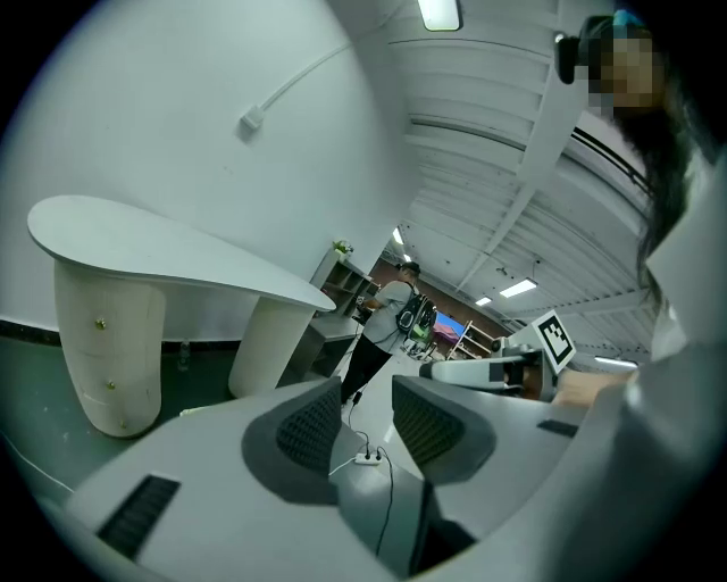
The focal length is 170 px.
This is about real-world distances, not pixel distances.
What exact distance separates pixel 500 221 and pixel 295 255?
2.42m

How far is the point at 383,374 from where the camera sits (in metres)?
2.59

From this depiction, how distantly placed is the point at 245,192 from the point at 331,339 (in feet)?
3.78

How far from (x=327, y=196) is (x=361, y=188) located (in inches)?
15.00

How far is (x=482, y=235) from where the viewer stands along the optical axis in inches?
90.68

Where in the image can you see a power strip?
[367,458]

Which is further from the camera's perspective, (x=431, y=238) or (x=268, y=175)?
(x=431, y=238)

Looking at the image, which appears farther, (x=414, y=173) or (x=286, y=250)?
(x=414, y=173)

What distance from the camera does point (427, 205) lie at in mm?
2533

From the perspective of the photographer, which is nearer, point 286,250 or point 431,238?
point 286,250

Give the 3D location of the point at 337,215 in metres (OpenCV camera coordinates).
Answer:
(-0.206, -0.593, 1.271)

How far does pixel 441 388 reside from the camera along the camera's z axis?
3.14 inches

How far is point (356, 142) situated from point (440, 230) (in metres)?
2.45

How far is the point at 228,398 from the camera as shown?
70.3cm

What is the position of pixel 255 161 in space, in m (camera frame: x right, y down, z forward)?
(-0.523, -0.618, 0.623)

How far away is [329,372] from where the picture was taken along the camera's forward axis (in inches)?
72.41

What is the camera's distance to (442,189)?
6.580 ft

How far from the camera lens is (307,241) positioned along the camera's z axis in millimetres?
1160
